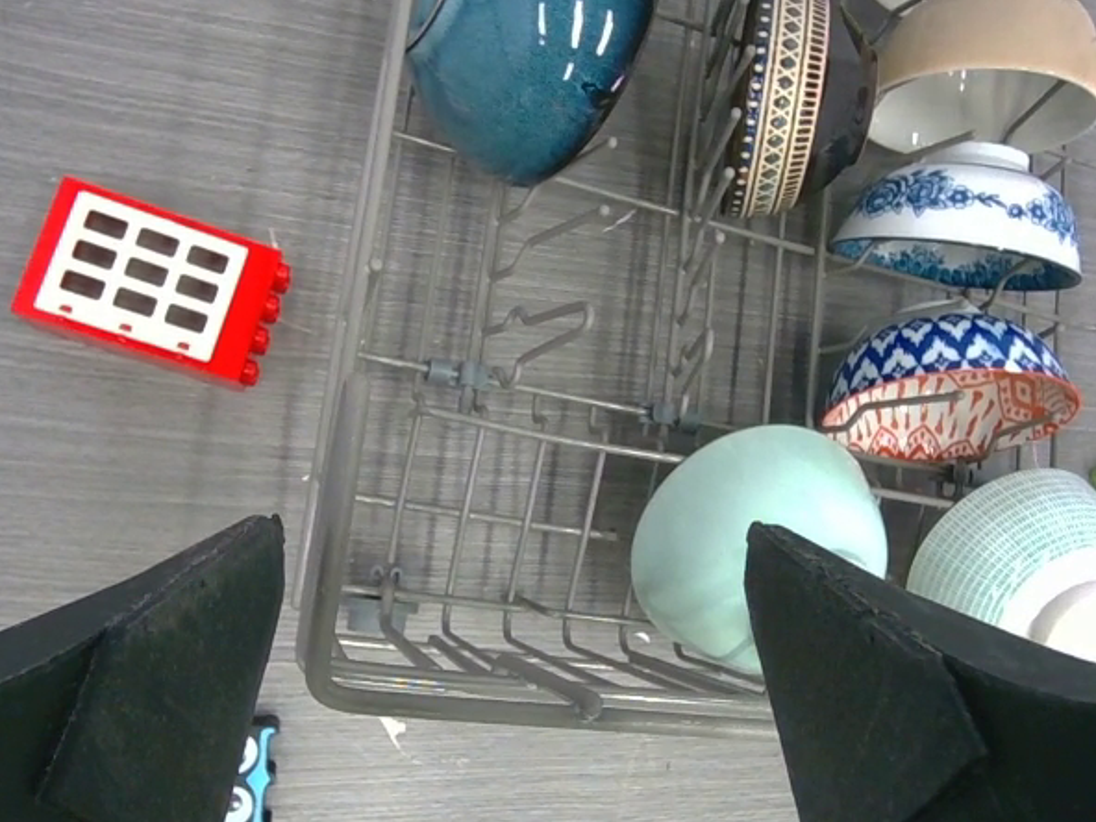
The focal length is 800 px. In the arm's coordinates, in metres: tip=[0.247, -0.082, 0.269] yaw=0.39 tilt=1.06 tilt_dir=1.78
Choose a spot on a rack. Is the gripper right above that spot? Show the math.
Rack: pixel (463, 558)
Spot straight below the gripper: (365, 557)
Error right in the picture ~ 0.049 m
Error up in the picture ~ 0.000 m
Picture right, in the arm's axes = (cos(yaw), sin(yaw)) = (cos(0.39), sin(0.39)) = (0.925, 0.380)
Picture up, in the arm's axes = (-sin(yaw), cos(yaw)) = (-0.380, 0.925)
Move = error right * picture right + error up * picture up = 0.049 * (0.925, 0.380) + 0.000 * (-0.380, 0.925) = (0.045, 0.019) m
Goal = tip + move = (0.247, -0.082) + (0.045, 0.019) = (0.292, -0.063) m
Distance to move = sqrt(0.045**2 + 0.019**2) = 0.049 m
Lined up (within 0.02 m)? 0.049 >= 0.02, so no
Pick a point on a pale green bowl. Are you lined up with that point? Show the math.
Pale green bowl: pixel (772, 474)
Spot straight below the gripper: (365, 557)
Error right in the picture ~ 0.152 m
Error up in the picture ~ 0.033 m
Picture right, in the arm's axes = (cos(yaw), sin(yaw)) = (cos(0.39), sin(0.39)) = (0.925, 0.380)
Picture up, in the arm's axes = (-sin(yaw), cos(yaw)) = (-0.380, 0.925)
Move = error right * picture right + error up * picture up = 0.152 * (0.925, 0.380) + 0.033 * (-0.380, 0.925) = (0.128, 0.088) m
Goal = tip + move = (0.247, -0.082) + (0.128, 0.088) = (0.375, 0.006) m
Distance to move = sqrt(0.128**2 + 0.088**2) = 0.155 m
Lined up (within 0.02 m)? 0.155 >= 0.02, so no
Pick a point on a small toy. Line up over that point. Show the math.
Small toy: pixel (147, 280)
Spot straight below the gripper: (365, 557)
Error right in the picture ~ -0.102 m
Error up in the picture ~ 0.119 m
Picture right, in the arm's axes = (cos(yaw), sin(yaw)) = (cos(0.39), sin(0.39)) = (0.925, 0.380)
Picture up, in the arm's axes = (-sin(yaw), cos(yaw)) = (-0.380, 0.925)
Move = error right * picture right + error up * picture up = -0.102 * (0.925, 0.380) + 0.119 * (-0.380, 0.925) = (-0.140, 0.071) m
Goal = tip + move = (0.247, -0.082) + (-0.140, 0.071) = (0.107, -0.011) m
Distance to move = sqrt((-0.140)**2 + 0.071**2) = 0.157 m
Lined up to begin with (within 0.02 m)? 0.157 >= 0.02, so no
